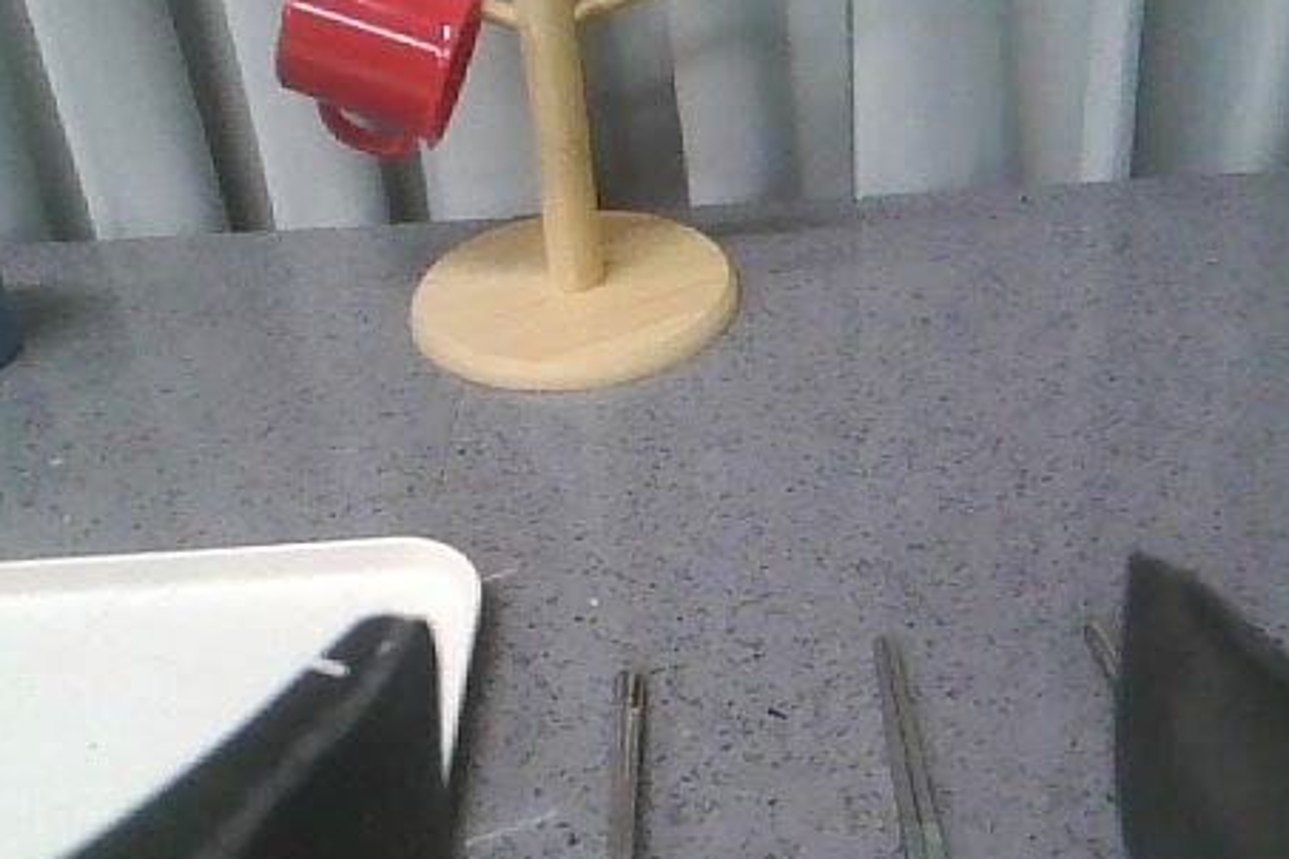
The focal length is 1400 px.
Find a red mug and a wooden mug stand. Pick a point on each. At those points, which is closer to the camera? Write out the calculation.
Red mug: pixel (379, 27), depth ≈ 54.5 cm
Wooden mug stand: pixel (581, 297), depth ≈ 63.0 cm
Compare the depths: 54.5 < 63.0
Closer: red mug
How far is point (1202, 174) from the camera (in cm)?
74.3
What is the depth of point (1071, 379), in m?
0.579
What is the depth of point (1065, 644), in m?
0.450
